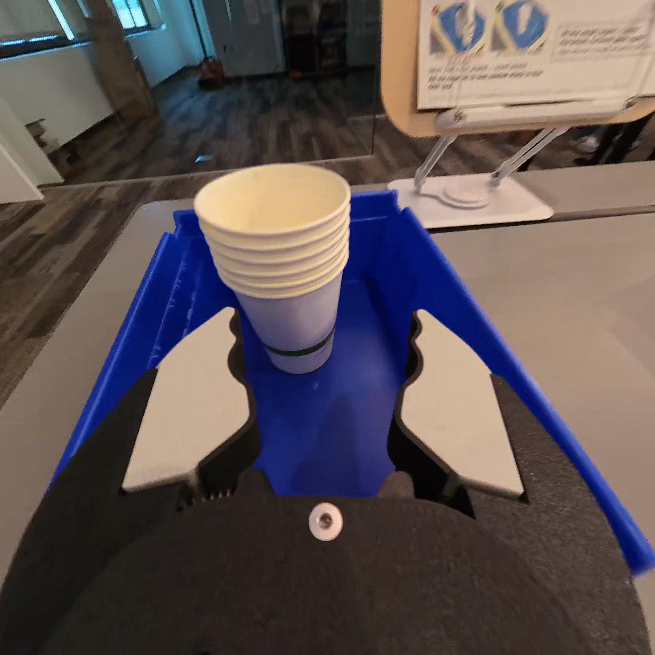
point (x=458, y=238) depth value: 15.4 in
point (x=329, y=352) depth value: 10.1 in
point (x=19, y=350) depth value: 48.6 in
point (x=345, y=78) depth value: 181.3 in
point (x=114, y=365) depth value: 5.9 in
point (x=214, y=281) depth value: 11.7 in
